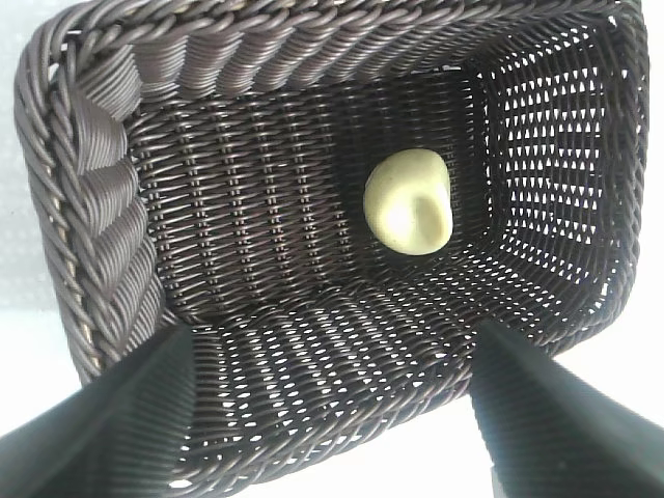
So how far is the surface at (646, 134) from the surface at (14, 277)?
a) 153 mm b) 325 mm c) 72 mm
b) 325 mm
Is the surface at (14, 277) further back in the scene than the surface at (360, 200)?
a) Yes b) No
b) No
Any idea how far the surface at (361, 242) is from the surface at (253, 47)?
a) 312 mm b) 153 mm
b) 153 mm
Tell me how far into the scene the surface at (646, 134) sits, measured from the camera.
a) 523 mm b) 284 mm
b) 284 mm
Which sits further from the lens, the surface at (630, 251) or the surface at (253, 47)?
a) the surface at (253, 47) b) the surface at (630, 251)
b) the surface at (630, 251)
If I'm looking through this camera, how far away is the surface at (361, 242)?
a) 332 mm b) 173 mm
a) 332 mm
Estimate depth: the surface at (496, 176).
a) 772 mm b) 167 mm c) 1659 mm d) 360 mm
d) 360 mm
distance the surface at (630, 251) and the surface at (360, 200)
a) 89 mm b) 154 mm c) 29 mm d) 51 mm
b) 154 mm
